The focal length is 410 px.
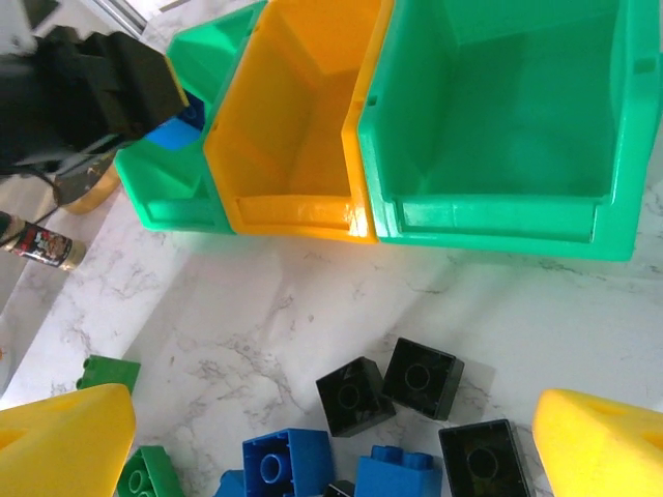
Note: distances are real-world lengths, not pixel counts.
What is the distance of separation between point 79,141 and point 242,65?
0.126 metres

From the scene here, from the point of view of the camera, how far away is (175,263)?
14.92 inches

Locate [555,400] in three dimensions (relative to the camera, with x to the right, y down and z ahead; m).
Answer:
(0.047, 0.031, 0.085)

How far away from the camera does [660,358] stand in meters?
0.175

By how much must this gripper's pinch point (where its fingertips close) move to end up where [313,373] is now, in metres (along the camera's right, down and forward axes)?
(-0.012, 0.042, 0.167)

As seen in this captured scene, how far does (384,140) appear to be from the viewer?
209 mm

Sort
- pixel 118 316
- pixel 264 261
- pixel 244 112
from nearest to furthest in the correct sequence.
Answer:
pixel 244 112, pixel 264 261, pixel 118 316

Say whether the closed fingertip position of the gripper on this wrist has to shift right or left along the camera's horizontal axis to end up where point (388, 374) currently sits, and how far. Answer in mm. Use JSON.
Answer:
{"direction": "right", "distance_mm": 29}

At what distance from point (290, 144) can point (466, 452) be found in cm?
25.2

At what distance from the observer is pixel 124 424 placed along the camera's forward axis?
9.1 centimetres

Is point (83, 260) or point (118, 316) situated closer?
point (118, 316)

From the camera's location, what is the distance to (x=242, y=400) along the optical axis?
0.922 feet

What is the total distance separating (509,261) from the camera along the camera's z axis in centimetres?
22.4

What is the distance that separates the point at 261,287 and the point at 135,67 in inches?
6.56

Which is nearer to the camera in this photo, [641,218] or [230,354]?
[641,218]

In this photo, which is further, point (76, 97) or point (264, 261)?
point (264, 261)

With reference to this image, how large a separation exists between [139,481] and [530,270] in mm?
284

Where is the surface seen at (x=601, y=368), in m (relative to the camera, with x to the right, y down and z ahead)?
(0.123, 0.053, 0.185)

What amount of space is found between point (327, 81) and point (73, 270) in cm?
36.5

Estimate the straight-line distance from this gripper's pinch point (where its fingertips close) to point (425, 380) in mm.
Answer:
122

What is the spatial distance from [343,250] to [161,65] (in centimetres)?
16.9

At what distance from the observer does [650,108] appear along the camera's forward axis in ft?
0.473

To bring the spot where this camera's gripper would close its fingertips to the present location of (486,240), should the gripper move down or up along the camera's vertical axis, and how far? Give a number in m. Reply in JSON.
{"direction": "up", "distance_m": 0.042}

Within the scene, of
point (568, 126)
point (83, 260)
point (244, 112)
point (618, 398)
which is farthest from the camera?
point (83, 260)

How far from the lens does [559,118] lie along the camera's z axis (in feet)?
0.779

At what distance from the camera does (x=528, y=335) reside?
0.673 feet

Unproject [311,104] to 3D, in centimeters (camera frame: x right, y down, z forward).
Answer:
(-1.7, -12.8, 35.2)
